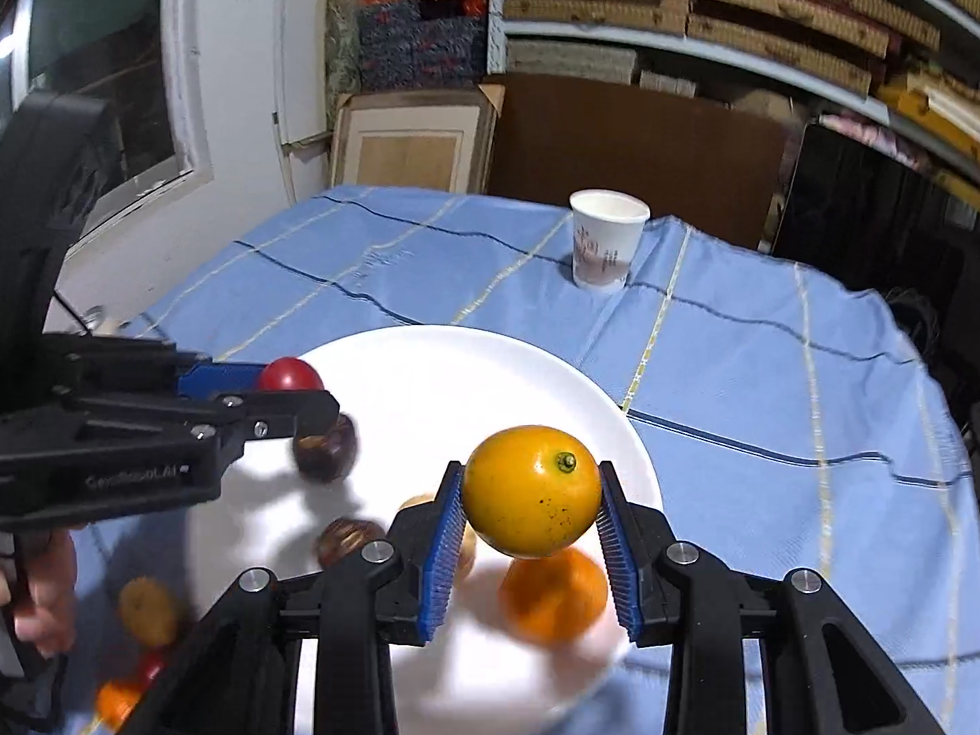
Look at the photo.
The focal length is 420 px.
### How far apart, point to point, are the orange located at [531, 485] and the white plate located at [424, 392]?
19.2 centimeters

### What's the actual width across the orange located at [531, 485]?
Approximately 3.4 centimeters.

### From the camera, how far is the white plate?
Approximately 27.3 centimeters.

